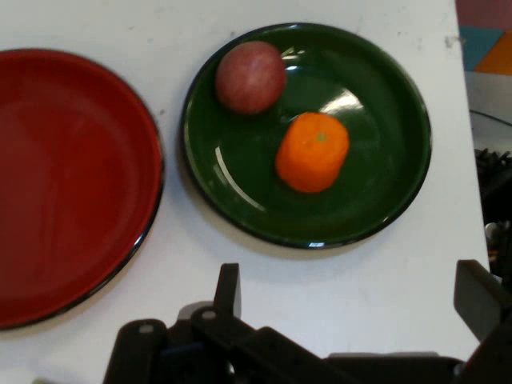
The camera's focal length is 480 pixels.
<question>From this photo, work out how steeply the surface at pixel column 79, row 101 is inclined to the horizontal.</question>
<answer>27°.</answer>
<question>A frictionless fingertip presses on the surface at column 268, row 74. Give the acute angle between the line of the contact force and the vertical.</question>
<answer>36°.</answer>
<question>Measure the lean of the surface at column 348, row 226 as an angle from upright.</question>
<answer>46°.</answer>
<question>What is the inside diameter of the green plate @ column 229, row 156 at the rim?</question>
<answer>21.6 cm.</answer>
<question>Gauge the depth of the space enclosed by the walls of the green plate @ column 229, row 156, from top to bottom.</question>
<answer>2.9 cm.</answer>
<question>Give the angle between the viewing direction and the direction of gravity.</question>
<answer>22°.</answer>
